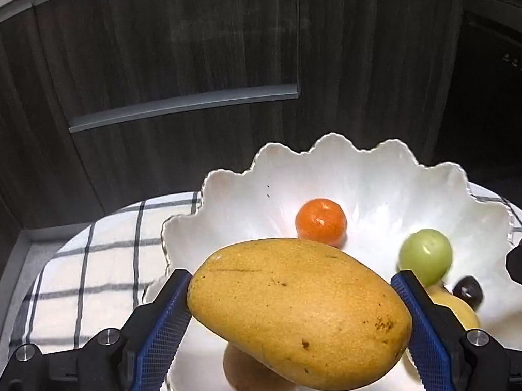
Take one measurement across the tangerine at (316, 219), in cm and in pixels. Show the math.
Physical size ≈ 4.5 cm
Edge pixels: (296, 214), (346, 227)
Size in the image = sqrt((346 - 296)^2 + (227 - 214)^2) = 52 px
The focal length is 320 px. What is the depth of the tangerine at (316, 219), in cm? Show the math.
Depth = focal length * physical size / size in the image = 320 * 4.5 / 52 = 27.7 cm
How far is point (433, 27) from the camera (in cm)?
66.6
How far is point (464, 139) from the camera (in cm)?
73.1
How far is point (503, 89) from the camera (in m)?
0.552
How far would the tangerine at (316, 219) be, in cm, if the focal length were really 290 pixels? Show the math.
Depth = focal length * physical size / size in the image = 290 * 4.5 / 52 = 25.1 cm
